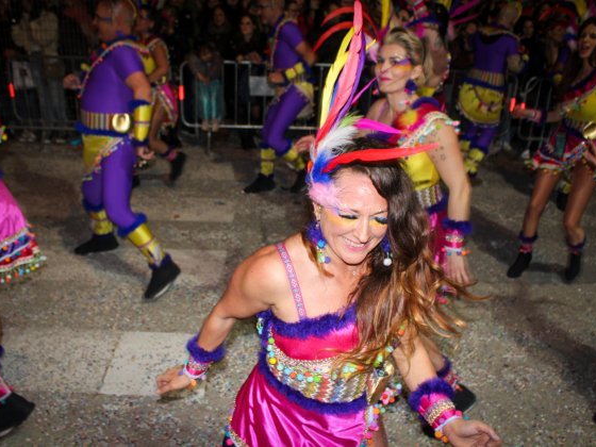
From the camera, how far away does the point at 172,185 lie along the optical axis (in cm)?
662

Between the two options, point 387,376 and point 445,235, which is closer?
point 387,376

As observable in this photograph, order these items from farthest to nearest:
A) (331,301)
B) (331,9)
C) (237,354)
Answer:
(331,9), (237,354), (331,301)

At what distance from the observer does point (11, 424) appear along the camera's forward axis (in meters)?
2.93

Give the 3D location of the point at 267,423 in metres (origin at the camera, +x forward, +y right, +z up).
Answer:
(1.96, -0.11, -0.69)

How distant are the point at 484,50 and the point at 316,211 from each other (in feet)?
18.7

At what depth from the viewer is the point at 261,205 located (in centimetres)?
616

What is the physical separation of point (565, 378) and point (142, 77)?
139 inches

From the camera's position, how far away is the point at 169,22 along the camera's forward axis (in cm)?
801

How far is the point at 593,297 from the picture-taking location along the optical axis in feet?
15.3

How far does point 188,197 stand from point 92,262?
1.73m

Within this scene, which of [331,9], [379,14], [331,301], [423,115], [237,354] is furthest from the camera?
[331,9]

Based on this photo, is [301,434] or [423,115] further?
[423,115]

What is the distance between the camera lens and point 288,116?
20.0ft

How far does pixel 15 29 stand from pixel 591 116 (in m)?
7.15

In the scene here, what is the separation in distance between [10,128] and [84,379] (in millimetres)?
5668

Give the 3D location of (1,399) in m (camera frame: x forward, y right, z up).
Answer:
(2.91, -1.54, -0.91)

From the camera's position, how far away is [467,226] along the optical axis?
3.03m

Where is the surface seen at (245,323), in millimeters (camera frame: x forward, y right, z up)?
(3995, -374, -707)

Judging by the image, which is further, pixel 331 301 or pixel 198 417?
pixel 198 417

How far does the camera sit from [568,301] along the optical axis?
4571 mm

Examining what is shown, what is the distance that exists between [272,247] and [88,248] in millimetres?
3450

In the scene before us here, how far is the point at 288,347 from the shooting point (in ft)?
6.21
